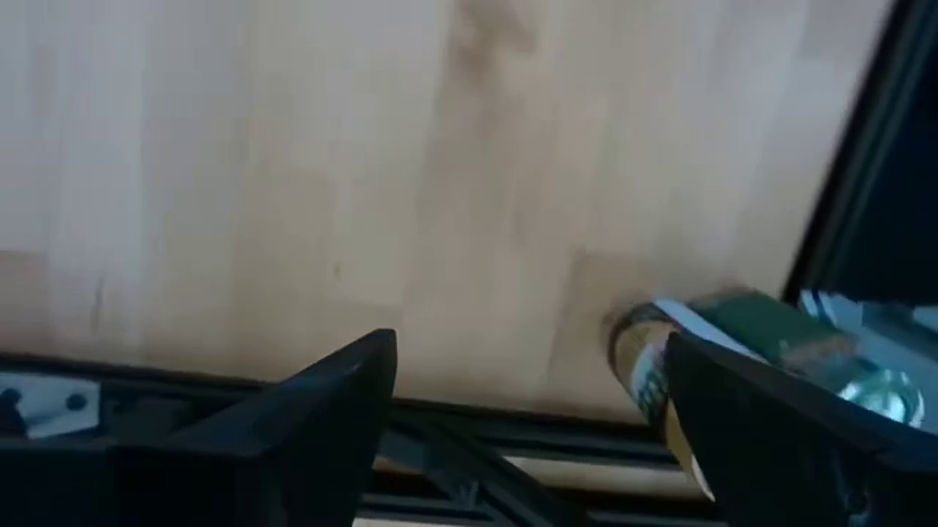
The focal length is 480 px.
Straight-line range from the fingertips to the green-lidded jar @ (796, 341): 184 mm.
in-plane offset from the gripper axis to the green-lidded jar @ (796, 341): Right 143 mm, down 53 mm.
